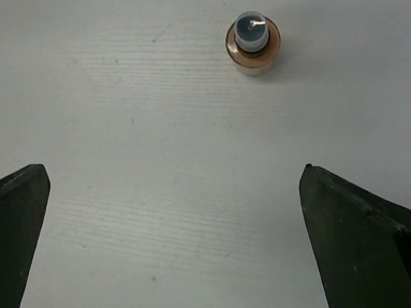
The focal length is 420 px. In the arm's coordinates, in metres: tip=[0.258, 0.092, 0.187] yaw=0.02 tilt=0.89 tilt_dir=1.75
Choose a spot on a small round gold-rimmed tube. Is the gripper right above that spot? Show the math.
Small round gold-rimmed tube: at (253, 41)
Spot straight below the gripper: (222, 144)
Offset right in the picture: about 0.027 m
Offset up in the picture: about 0.063 m
Picture right, in the arm's axes = (cos(yaw), sin(yaw)) = (cos(0.02), sin(0.02)) = (1.000, 0.020)
Picture up, in the arm's axes = (-sin(yaw), cos(yaw)) = (-0.020, 1.000)
Move = offset right * picture right + offset up * picture up = 0.027 * (1.000, 0.020) + 0.063 * (-0.020, 1.000) = (0.026, 0.064) m
Goal = tip + move = (0.258, 0.092) + (0.026, 0.064) = (0.284, 0.156) m
Length of the move = sqrt(0.026^2 + 0.064^2) = 0.069 m
Lined up (within 0.02 m)? 0.069 >= 0.02, so no
